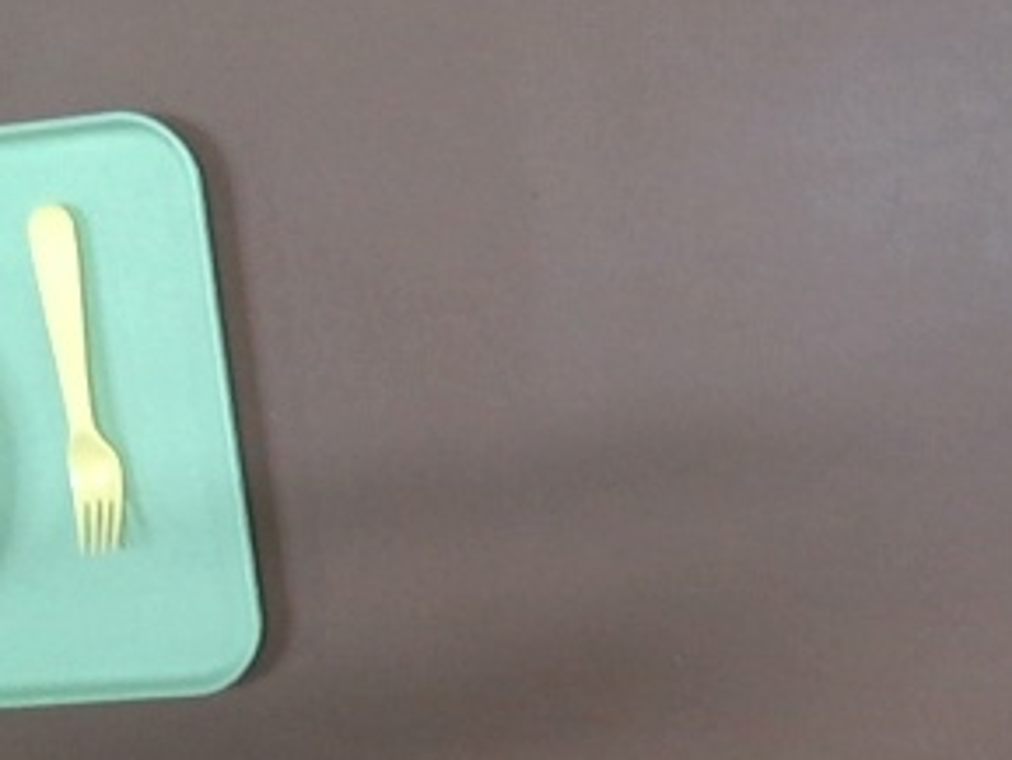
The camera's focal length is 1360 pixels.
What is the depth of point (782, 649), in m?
0.613
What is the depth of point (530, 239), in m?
0.597
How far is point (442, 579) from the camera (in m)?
0.624
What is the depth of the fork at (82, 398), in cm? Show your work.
Real span ~ 16.1 cm
Edges: (51, 204), (108, 553)
Span in pixels = sqrt((108 - 51)**2 + (553 - 204)**2) = 354 px
Distance from the camera = focal length * real span / span in pixels = 1360 * 16.1 / 354 = 61.9 cm
